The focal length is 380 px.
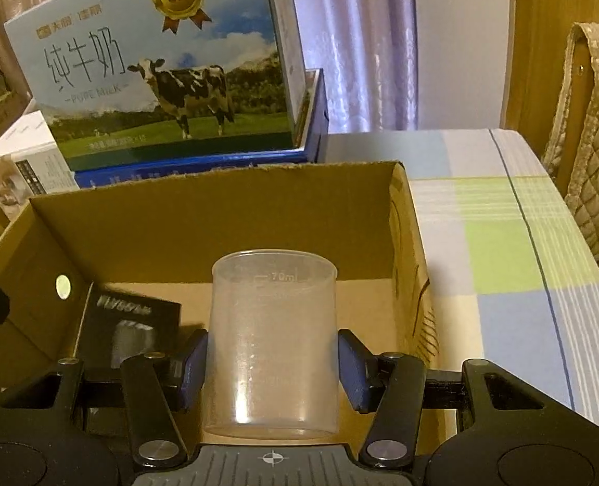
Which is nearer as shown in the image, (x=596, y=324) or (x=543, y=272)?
(x=596, y=324)

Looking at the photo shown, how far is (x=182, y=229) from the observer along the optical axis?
0.32m

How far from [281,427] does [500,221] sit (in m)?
0.36

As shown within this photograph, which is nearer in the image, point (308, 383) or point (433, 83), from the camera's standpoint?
point (308, 383)

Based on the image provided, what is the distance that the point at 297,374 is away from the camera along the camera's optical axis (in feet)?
0.37

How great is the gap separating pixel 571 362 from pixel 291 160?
31.5cm

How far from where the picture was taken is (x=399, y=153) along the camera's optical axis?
1.609 feet

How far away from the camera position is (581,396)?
237mm

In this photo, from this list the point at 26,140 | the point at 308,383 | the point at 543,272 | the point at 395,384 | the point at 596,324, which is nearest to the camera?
the point at 395,384

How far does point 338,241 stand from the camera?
1.039 ft

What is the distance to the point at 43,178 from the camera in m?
0.42

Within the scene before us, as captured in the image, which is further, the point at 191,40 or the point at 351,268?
the point at 351,268

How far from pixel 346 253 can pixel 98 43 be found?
0.965 feet

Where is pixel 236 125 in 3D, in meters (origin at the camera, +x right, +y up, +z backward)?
(-0.057, 0.109, -0.343)

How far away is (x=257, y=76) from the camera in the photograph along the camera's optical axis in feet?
1.00

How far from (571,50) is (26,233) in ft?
2.22

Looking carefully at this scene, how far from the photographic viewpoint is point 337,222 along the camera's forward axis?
30.1 centimetres

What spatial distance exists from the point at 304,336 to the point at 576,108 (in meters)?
0.53

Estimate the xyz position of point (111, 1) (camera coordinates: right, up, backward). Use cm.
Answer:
(-15.6, 20.8, -25.6)

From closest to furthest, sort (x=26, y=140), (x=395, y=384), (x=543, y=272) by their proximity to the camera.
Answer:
(x=395, y=384) → (x=543, y=272) → (x=26, y=140)

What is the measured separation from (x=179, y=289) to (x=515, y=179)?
0.41 metres

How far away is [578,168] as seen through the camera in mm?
449

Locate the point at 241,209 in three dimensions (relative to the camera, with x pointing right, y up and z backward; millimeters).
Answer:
(-45, 26, -299)
